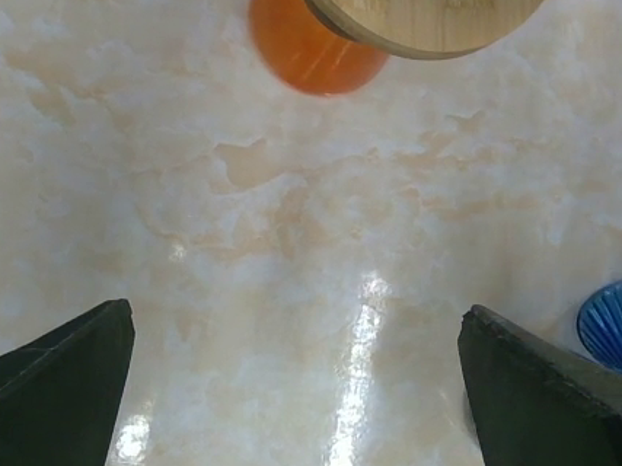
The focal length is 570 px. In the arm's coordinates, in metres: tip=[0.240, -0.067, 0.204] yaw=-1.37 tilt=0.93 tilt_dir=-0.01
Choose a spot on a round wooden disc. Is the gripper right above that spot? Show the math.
Round wooden disc: at (412, 12)
Spot straight below the gripper: (209, 289)
Offset right in the image ≈ 0.059 m
Offset up in the image ≈ 0.107 m
Image right, in the arm's axes = (cos(yaw), sin(yaw)) = (cos(-1.37), sin(-1.37)) = (0.199, -0.980)
Image up, in the arm's axes = (-sin(yaw), cos(yaw)) = (0.980, 0.199)
Move = offset right × image right + offset up × image up = 0.059 × (0.199, -0.980) + 0.107 × (0.980, 0.199) = (0.117, -0.037) m
Target = tip + move = (0.240, -0.067) + (0.117, -0.037) = (0.357, -0.104) m
Length of the move = √(0.117² + (-0.037)²) = 0.123 m
Lined up (within 0.02 m)? 0.123 ≥ 0.02, so no
